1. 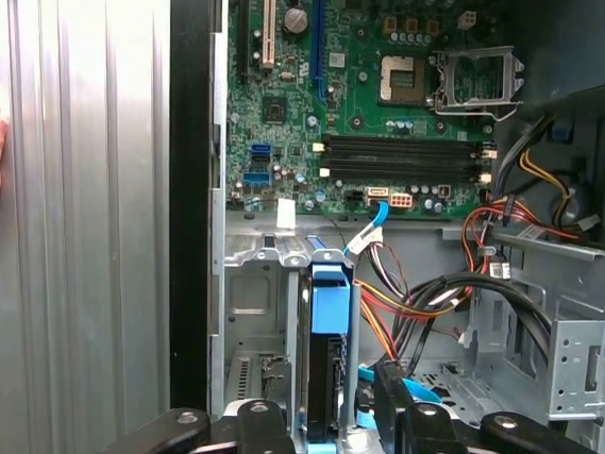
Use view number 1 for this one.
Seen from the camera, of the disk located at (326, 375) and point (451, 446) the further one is the disk located at (326, 375).
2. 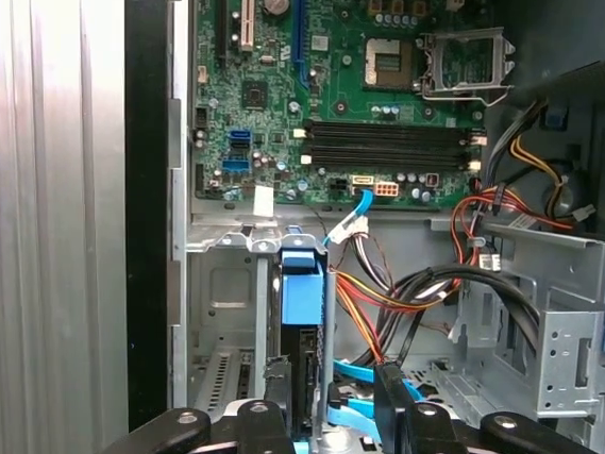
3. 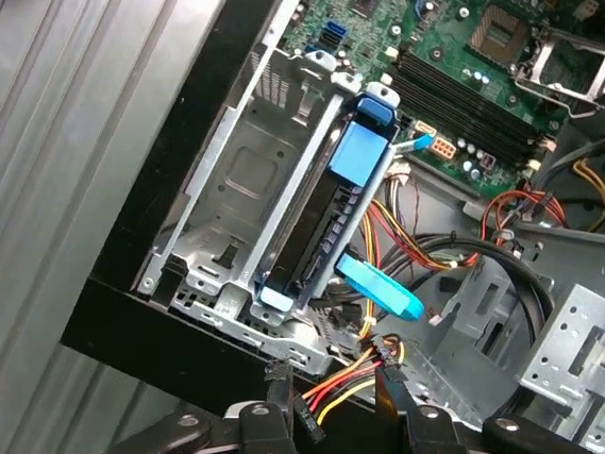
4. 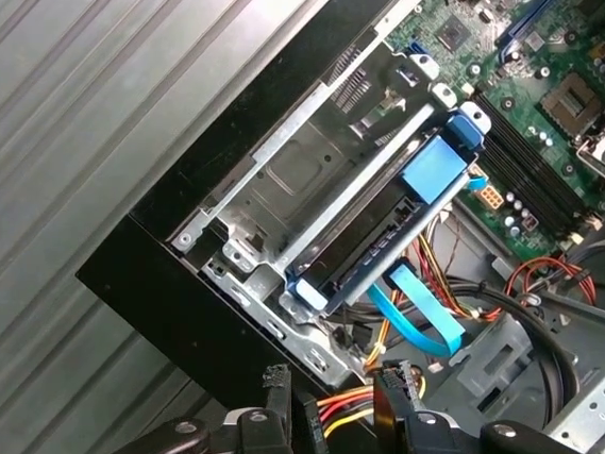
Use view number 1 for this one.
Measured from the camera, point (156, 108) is 0.365 m away.
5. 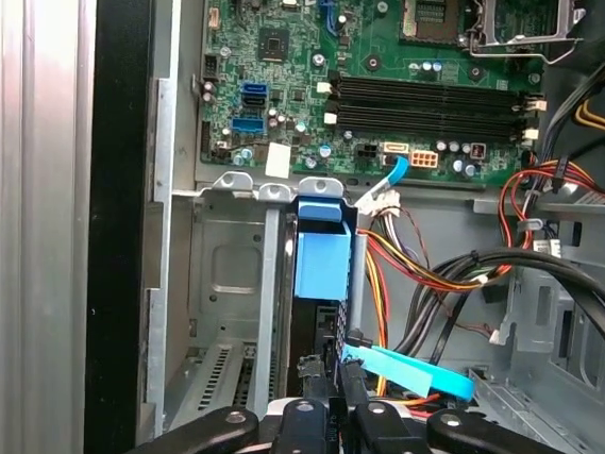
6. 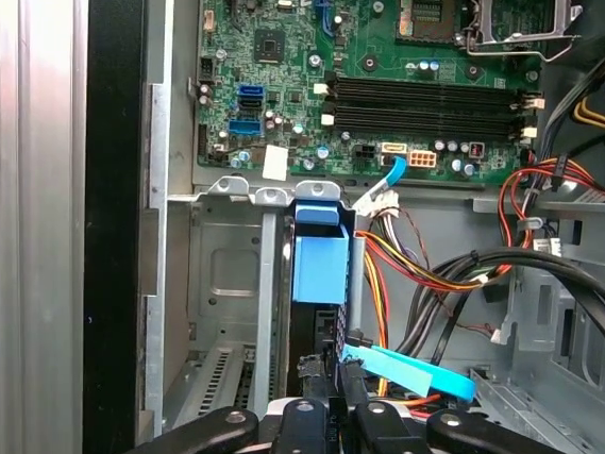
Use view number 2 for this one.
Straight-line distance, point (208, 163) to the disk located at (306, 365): 0.190 m.
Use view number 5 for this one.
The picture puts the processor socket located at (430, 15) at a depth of 0.298 m.
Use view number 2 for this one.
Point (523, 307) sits 0.281 m from the camera.
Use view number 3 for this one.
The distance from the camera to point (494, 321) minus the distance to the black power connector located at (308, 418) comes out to 0.187 m.
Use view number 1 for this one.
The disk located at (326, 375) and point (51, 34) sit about 0.356 m from each other.
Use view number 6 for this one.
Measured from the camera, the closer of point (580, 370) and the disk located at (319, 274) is the disk located at (319, 274).
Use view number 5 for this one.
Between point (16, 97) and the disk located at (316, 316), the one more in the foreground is the disk located at (316, 316).
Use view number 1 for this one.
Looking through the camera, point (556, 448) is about 0.095 m away.
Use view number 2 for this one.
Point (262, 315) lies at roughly 0.224 m from the camera.
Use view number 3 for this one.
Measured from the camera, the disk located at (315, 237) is 0.214 m away.
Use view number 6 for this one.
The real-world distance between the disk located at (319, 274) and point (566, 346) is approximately 0.260 m.
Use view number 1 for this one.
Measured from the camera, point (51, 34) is 0.352 m away.
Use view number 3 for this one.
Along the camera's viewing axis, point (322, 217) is 0.213 m out.
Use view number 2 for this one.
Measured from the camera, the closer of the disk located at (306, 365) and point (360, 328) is the disk located at (306, 365).
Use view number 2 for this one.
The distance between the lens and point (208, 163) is 0.346 m.
